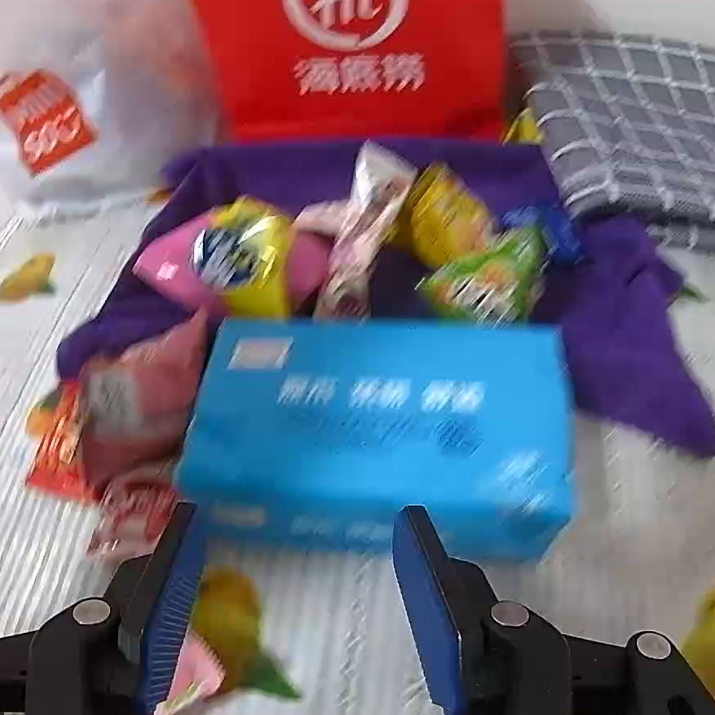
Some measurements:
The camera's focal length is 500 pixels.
Query: How broad is the blue carton (mm)? Digits only.
Result: 98
Query: From this vantage point, how far off is the blue carton (mm)? Digits only.
Result: 190
Query: depth from camera for the grey checked cloth
Use mm. Digits only.
Result: 277
